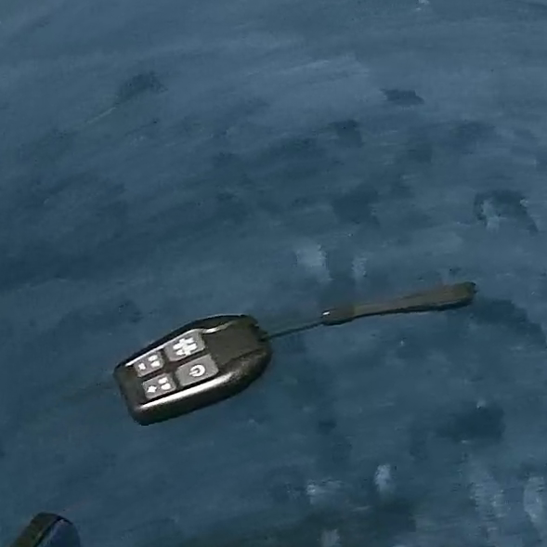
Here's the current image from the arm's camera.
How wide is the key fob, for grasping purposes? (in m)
0.034 m
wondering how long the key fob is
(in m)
0.064 m
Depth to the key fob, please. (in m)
0.228 m
